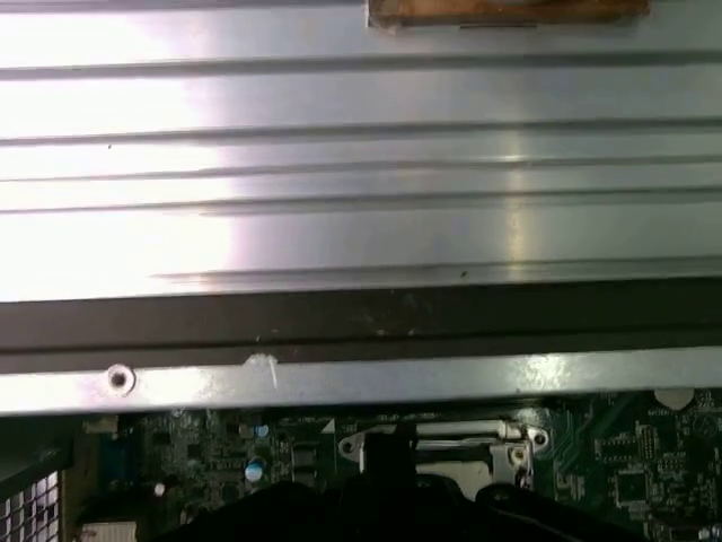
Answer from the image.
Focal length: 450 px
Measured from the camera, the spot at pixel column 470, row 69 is 24.1 centimeters away.
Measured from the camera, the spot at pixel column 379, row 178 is 24.2 centimeters away.
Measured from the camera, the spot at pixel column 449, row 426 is 21.9 centimeters away.
